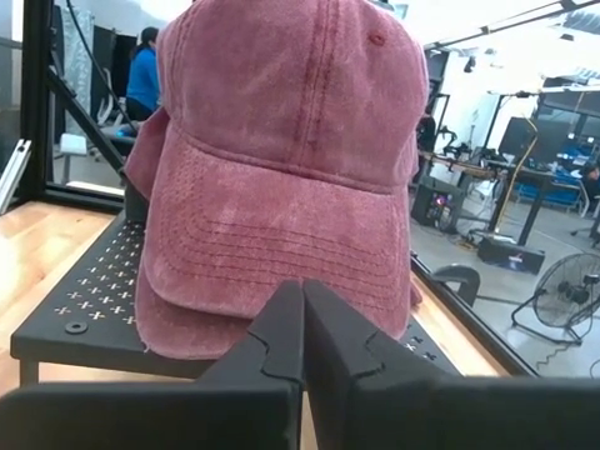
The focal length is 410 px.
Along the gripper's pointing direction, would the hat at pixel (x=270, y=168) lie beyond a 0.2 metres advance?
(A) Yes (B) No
B
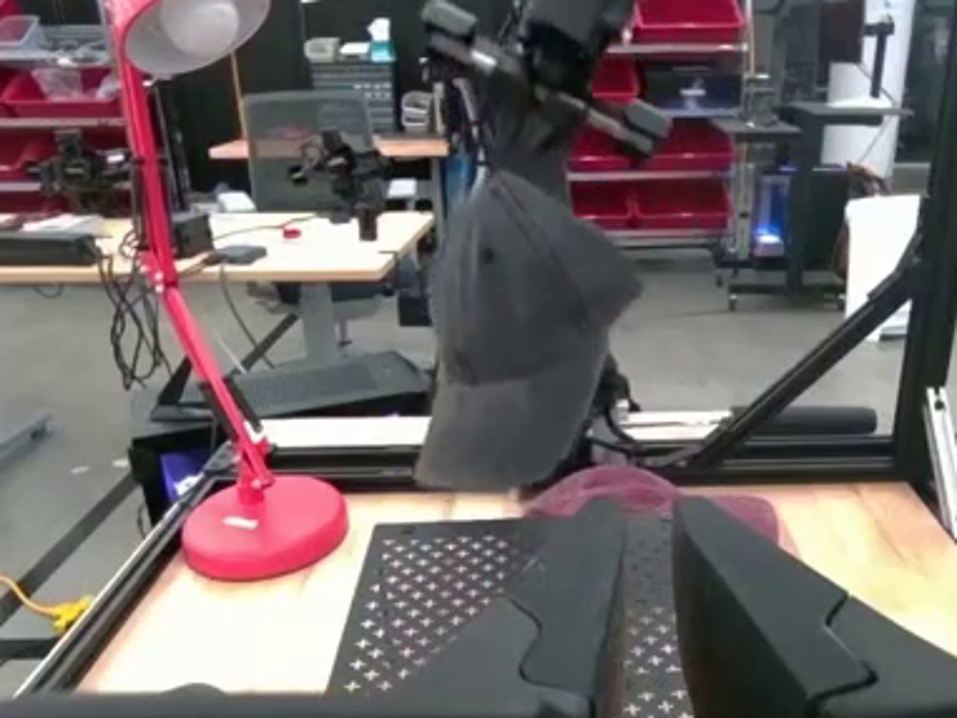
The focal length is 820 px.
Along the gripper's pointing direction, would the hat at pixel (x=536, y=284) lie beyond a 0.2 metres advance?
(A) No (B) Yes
B
